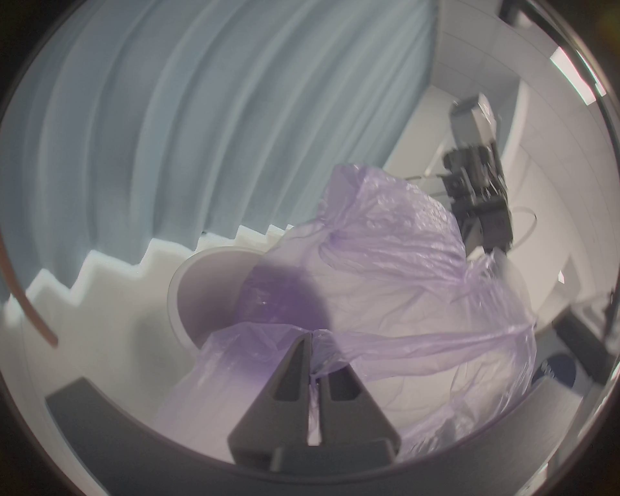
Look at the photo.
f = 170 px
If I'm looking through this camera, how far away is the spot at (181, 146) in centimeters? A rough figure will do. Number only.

32

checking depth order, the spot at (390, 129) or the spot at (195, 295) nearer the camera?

spot at (195, 295)

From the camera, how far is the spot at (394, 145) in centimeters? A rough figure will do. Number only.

202

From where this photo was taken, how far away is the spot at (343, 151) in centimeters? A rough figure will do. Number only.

99

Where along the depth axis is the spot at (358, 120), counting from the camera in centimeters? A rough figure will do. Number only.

86

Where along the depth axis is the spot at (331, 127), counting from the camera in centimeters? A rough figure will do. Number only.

74

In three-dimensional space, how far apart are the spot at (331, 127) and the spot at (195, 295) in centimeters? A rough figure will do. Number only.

92

